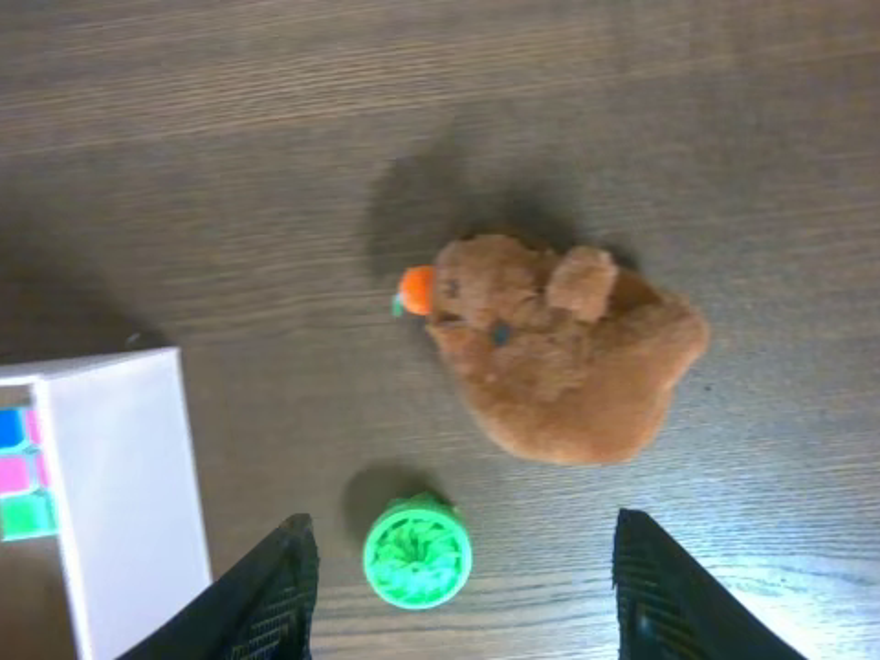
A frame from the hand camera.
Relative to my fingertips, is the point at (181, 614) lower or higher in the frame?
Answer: Lower
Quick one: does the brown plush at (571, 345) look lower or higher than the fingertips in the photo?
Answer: Higher
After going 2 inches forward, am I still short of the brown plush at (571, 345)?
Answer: Yes
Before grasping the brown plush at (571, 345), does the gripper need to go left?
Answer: No
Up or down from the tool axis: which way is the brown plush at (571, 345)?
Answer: Down
